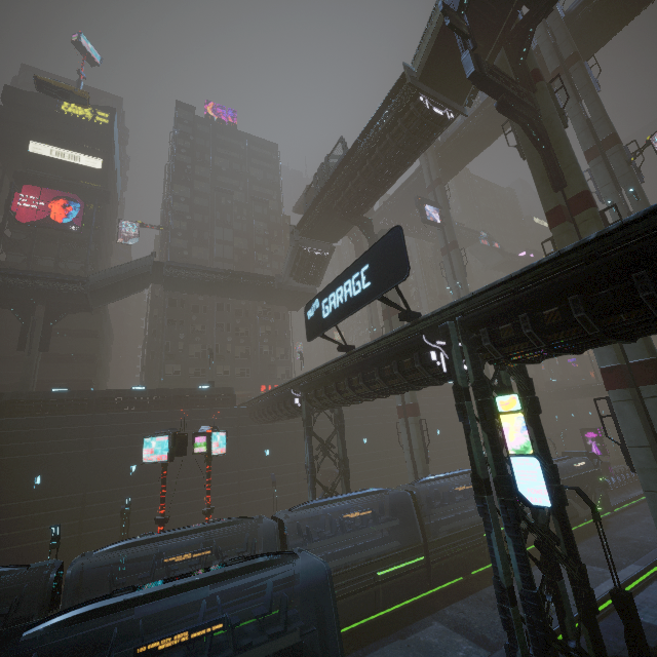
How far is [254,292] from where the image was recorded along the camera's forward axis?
41125 mm

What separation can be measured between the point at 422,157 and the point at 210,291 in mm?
32275

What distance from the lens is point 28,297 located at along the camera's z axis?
100 ft

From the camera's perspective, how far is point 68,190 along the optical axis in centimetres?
4194

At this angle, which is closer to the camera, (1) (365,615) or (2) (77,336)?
(1) (365,615)

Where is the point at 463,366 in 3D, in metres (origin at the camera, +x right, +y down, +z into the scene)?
(4.94, 1.41, 12.03)

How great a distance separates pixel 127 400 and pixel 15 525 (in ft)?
34.5

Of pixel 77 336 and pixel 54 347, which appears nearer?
pixel 54 347

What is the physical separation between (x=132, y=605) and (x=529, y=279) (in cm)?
1330

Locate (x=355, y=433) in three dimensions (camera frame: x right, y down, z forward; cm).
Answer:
(322, 1245, 3888)

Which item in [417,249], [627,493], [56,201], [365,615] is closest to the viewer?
[365,615]

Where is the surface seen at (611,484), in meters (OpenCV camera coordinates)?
(30.24, 16.63, 35.12)

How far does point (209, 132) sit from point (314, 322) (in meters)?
55.7

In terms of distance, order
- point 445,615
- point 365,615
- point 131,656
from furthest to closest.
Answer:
1. point 445,615
2. point 365,615
3. point 131,656

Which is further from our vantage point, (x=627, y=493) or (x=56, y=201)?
(x=56, y=201)

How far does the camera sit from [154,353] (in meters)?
44.3

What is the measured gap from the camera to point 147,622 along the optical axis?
12195mm

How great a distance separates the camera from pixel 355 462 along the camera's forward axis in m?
37.7

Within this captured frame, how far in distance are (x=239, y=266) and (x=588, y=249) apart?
158ft

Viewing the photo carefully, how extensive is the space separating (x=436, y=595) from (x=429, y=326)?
55.2 feet

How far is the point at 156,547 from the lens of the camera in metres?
17.3

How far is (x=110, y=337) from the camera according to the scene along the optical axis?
161ft

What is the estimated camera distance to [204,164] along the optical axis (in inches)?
2115
